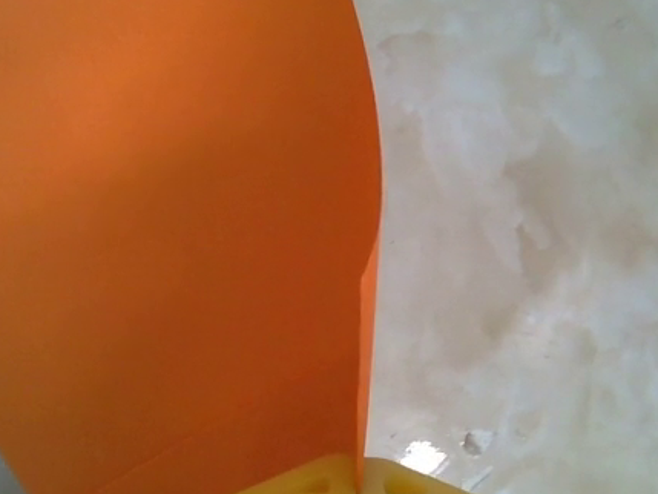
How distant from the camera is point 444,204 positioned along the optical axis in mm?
162

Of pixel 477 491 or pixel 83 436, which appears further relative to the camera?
pixel 477 491

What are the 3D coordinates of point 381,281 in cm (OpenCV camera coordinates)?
(1.3, 0.9, 15.1)

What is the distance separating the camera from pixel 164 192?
132mm

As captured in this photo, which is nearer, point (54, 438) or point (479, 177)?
point (54, 438)

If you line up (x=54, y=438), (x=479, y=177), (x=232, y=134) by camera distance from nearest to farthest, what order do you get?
(x=54, y=438) < (x=232, y=134) < (x=479, y=177)

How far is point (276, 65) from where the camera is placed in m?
0.148

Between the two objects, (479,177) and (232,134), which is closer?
(232,134)

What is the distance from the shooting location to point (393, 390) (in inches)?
5.78

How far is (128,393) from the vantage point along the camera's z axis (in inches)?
4.81

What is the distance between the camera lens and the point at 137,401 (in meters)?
0.123

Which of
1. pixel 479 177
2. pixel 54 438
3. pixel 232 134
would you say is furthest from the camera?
pixel 479 177

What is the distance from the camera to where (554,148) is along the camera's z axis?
0.600 feet

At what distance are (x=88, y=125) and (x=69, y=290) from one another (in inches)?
1.36

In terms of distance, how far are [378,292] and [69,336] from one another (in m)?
0.070

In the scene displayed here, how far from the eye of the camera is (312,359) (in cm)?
14.0

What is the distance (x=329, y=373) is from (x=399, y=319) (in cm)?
2.3

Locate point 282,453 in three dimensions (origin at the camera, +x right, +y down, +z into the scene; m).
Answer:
(-0.010, 0.046, 0.133)

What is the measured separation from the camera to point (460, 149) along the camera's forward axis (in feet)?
0.552

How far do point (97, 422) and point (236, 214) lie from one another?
52 mm

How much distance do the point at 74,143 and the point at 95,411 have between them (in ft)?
0.178

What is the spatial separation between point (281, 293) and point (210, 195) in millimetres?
27

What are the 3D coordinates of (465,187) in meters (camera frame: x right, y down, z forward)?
(0.038, -0.016, 0.166)
